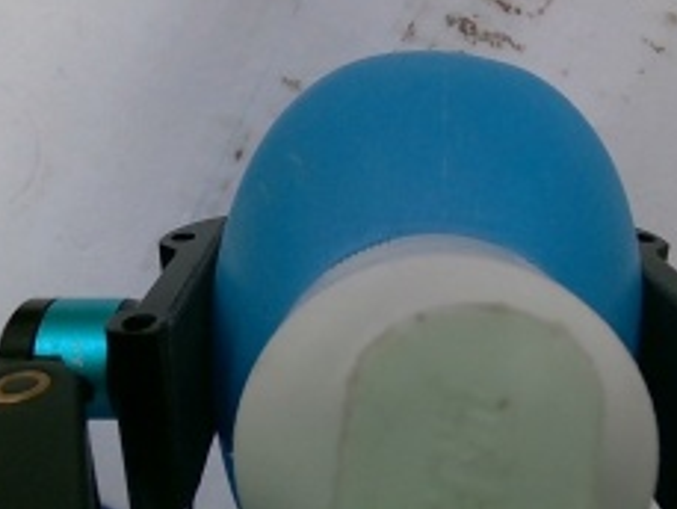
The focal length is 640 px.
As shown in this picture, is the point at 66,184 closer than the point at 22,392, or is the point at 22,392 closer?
the point at 22,392

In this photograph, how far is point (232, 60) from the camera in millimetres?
231

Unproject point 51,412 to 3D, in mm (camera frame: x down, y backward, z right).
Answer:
(17, -68, -30)

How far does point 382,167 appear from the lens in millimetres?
83

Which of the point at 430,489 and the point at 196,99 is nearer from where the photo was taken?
the point at 430,489

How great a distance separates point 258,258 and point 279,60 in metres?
0.159

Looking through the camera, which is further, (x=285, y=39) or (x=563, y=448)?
(x=285, y=39)

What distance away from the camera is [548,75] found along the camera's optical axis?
224mm

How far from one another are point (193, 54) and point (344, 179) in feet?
0.556

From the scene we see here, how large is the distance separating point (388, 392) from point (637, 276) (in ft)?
0.182

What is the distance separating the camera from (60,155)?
24.2cm

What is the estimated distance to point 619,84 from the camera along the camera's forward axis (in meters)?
0.222

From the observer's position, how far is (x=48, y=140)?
0.792 feet

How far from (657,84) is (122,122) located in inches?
7.57

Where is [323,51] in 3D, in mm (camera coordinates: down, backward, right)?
(-72, -228, -5)

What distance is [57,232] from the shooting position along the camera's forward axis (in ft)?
0.810

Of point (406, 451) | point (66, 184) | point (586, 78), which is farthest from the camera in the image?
point (66, 184)

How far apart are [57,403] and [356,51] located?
0.184 meters

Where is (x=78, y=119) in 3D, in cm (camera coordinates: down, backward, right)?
(-5.0, -23.9, -9.6)

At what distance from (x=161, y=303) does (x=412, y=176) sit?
3.7 cm

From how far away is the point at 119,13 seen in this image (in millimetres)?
232

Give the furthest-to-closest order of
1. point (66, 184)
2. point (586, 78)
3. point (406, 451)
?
point (66, 184) → point (586, 78) → point (406, 451)

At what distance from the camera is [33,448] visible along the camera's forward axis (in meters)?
0.063
